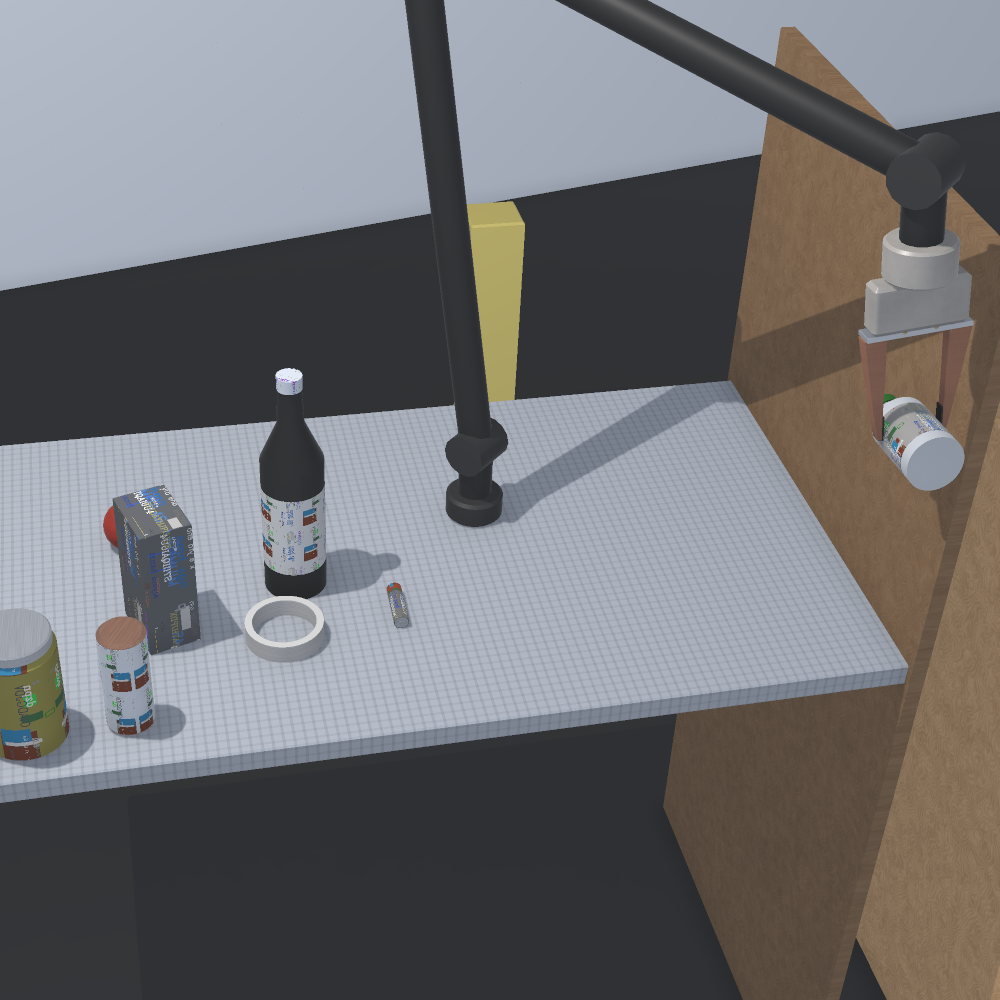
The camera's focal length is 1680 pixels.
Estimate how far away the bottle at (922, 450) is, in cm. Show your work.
Real size ≈ 10.6 cm
Edges: (883, 406), (950, 480)
Apparent size = sqrt((950 - 883)^2 + (480 - 406)^2) = 100 px
Depth = focal length * real size / apparent size = 1680 * 10.6 / 100 = 178.1 cm
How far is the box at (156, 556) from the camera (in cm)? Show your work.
Real size ≈ 19.3 cm
Edges: (149, 488), (167, 649)
Apparent size = sqrt((167 - 149)^2 + (649 - 488)^2) = 162 px
Depth = focal length * real size / apparent size = 1680 * 19.3 / 162 = 200.1 cm
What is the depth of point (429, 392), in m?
4.129
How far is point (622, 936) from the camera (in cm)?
281.7
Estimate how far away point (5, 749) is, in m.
1.795
